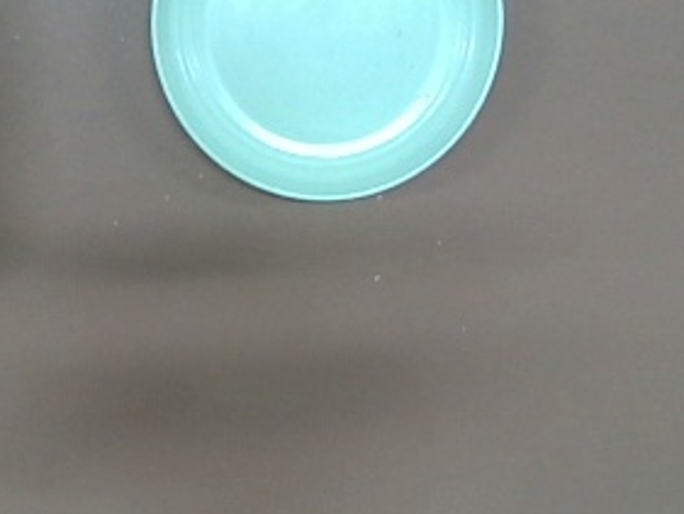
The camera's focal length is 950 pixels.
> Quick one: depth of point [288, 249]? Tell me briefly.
Roughly 0.59 m from the viewpoint.
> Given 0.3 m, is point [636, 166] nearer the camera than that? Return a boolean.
false
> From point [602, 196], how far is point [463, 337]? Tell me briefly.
0.12 m or so.
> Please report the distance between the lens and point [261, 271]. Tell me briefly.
Estimated at 0.59 m.
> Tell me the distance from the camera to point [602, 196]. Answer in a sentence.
It's 0.60 m away.
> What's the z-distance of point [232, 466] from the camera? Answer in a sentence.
I'd estimate 0.62 m.
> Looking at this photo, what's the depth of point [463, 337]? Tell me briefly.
Roughly 0.62 m.
